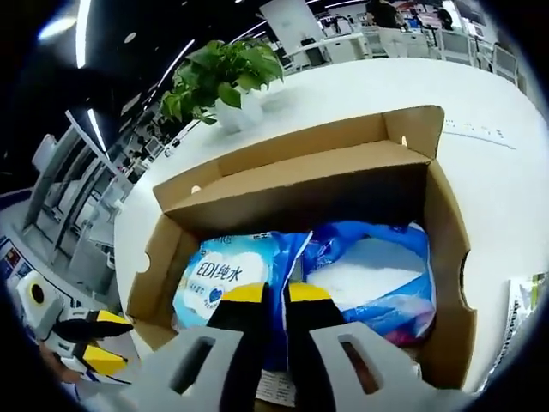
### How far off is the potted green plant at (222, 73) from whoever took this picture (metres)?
0.360 m

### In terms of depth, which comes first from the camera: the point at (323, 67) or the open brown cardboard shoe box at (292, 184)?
The open brown cardboard shoe box at (292, 184)

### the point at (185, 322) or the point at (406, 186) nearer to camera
The point at (406, 186)

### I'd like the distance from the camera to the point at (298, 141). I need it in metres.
0.253 m

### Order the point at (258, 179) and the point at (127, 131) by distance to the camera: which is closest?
The point at (258, 179)

